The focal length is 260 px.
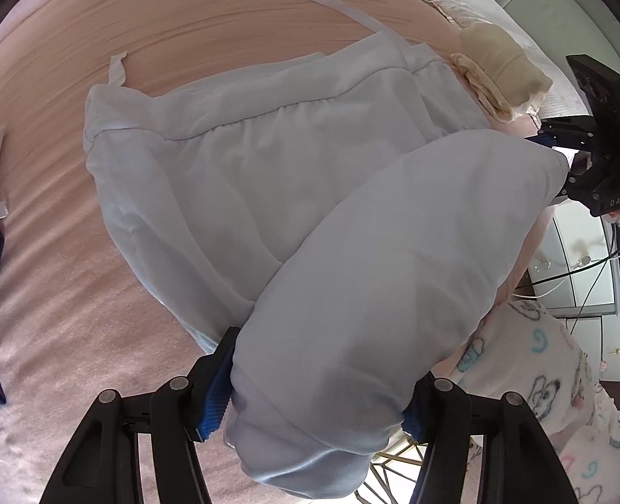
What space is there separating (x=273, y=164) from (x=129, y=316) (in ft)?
0.425

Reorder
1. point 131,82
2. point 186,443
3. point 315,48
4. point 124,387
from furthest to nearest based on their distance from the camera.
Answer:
point 315,48
point 131,82
point 124,387
point 186,443

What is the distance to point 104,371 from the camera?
0.116 meters

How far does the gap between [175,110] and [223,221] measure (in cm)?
8.3

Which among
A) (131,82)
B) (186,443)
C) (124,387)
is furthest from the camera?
(131,82)

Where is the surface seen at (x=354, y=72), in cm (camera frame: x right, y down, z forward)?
(3.4, -13.9, 16.6)

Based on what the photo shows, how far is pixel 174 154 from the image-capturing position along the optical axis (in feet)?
0.440

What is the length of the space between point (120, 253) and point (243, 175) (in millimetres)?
92

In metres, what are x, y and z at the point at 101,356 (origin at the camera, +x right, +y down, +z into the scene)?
(-0.134, 0.065, 0.117)

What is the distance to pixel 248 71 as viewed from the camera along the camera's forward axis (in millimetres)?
165

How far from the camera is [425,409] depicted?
0.066 m

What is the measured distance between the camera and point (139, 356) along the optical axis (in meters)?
0.126

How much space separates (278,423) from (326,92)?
0.196 m

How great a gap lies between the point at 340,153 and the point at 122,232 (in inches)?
5.50

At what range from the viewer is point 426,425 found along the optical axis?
0.195 feet

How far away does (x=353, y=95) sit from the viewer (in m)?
0.166

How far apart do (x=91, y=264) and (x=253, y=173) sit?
123mm

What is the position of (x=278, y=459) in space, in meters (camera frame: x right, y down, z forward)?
(-0.012, 0.075, 0.072)

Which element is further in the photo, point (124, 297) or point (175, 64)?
point (175, 64)

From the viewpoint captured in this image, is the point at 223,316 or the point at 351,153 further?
the point at 351,153

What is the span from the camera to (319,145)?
0.515 ft

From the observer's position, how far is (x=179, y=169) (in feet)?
0.442

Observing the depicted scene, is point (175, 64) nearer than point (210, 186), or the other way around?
point (210, 186)
